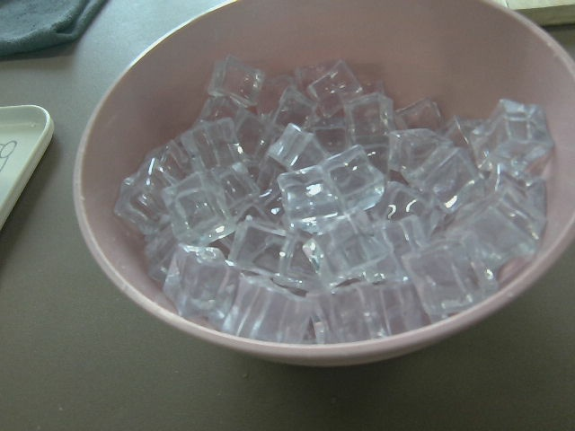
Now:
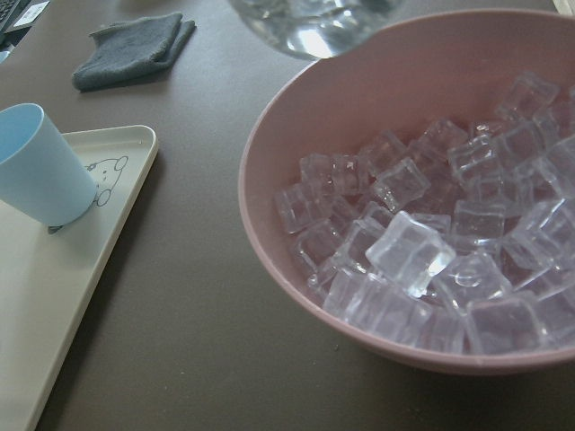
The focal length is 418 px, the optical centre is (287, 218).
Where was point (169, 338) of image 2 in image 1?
[48, 365]
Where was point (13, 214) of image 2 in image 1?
out of view
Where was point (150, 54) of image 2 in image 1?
[52, 23]
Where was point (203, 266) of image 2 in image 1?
[96, 275]
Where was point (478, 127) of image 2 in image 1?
moved
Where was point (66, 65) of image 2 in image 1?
out of view
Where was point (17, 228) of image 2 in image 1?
out of view
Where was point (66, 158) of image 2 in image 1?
out of view
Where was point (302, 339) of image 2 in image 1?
[207, 365]
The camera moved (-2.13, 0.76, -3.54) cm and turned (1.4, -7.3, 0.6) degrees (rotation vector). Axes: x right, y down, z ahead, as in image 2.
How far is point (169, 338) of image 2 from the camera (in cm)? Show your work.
In image 1: (48, 365)
Lens distortion: small
Corrected for the turn = (48, 365) rotated by (-1.4, 7.3, -0.6) degrees = (114, 369)
Shift in x = 114 - 169 = -55 px
Pixels from centre = 114 - 287 = -173 px
Depth = (focal length · move right - pixels from centre · move ahead) / shift = (418 · (-2.13) - (-173) · (-3.54)) / (-55) = (-890.34 - 612.42) / (-55) = -1502.76 / (-55) = 27.3 cm
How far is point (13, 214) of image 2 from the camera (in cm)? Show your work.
In image 1: out of view, so can't triangulate
Depth by eye ≈ 38.2 cm
